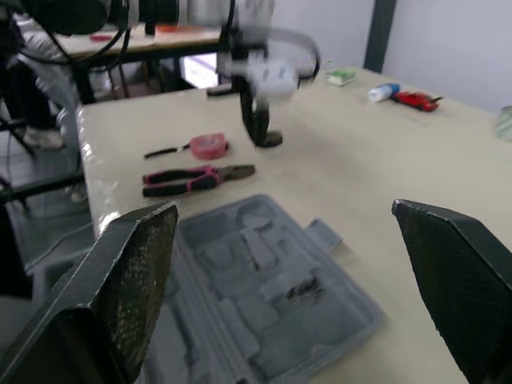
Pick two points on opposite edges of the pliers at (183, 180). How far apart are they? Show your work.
Actual size: about 14.9 cm
Endpoints: (145, 185), (253, 173)
Apparent size = sqrt((253 - 145)^2 + (185 - 173)^2) = 109 px
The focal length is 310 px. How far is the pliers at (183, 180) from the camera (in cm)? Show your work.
Depth = focal length * actual size / apparent size = 310 * 14.9 / 109 = 42.4 cm
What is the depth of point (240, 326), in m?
0.243
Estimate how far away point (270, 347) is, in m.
0.229
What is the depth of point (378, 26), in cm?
94.4
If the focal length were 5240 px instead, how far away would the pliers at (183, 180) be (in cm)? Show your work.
Depth = focal length * actual size / apparent size = 5240 * 14.9 / 109 = 716.3 cm
